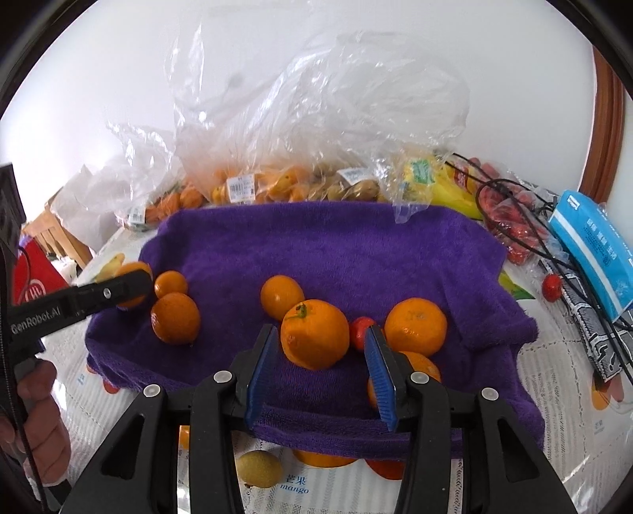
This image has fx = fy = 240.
Prompt: Looking at this photo, would you say point [431, 346] is nearer to the camera than point [282, 96]? (yes/no)
Response: Yes

Prompt: Would you say point [262, 185] lies more than 7 in from where the camera is? (yes/no)
Response: Yes

Prompt: Checking: how far is point [383, 246] from my camera right now?
Response: 9.2 in

Prompt: Point [382, 249] or point [269, 291]: which one is nearer the camera?
Response: Point [269, 291]

Prompt: Length of the straight line joining point [373, 278] and point [431, 346]?
Response: 3.4 in

Prompt: Measure the straight-line distance from point [282, 96] to point [262, 185].
Response: 5.1 in

